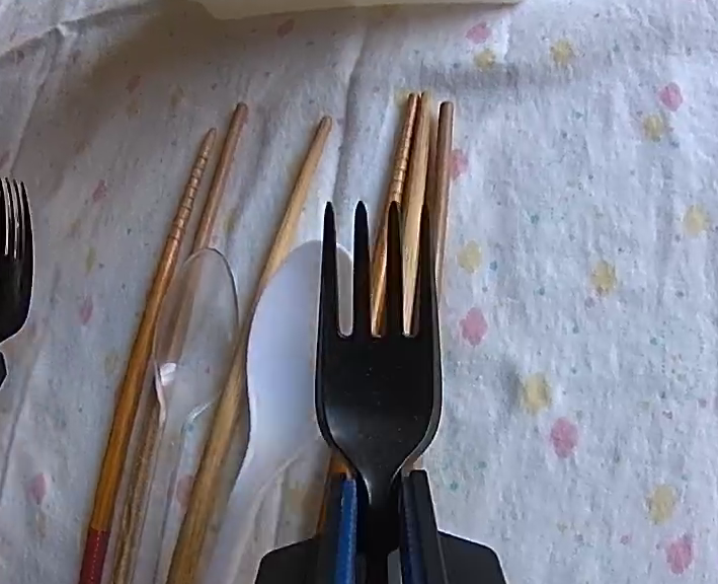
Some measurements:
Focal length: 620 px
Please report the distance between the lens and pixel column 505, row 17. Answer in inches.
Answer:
It's roughly 7.4 inches from the lens.
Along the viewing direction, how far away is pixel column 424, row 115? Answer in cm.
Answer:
It's about 18.8 centimetres away.
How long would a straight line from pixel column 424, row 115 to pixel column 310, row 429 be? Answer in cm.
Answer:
Approximately 10.1 centimetres.
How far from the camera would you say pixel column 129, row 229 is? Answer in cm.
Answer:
Approximately 22.1 centimetres.
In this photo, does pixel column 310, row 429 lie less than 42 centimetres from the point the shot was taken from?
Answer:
yes
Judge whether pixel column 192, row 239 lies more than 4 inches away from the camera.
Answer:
yes
